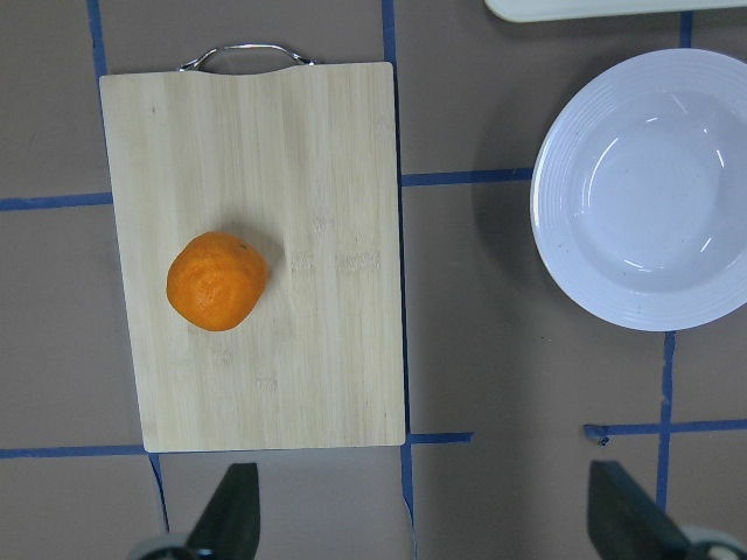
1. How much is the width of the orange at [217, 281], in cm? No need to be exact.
I'd estimate 7 cm.
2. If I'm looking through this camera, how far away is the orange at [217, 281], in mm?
About 409 mm from the camera.
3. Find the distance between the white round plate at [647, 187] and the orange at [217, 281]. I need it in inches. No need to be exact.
I'd say 14 in.
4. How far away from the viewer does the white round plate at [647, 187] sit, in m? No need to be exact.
It's about 0.46 m away.
